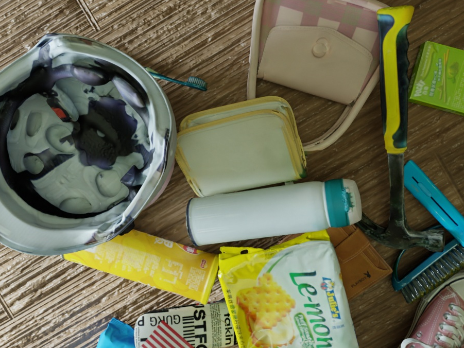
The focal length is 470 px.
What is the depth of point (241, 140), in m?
0.625
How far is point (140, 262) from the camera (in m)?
0.629
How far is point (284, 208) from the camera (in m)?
0.588
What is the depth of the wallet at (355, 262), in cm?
67.5
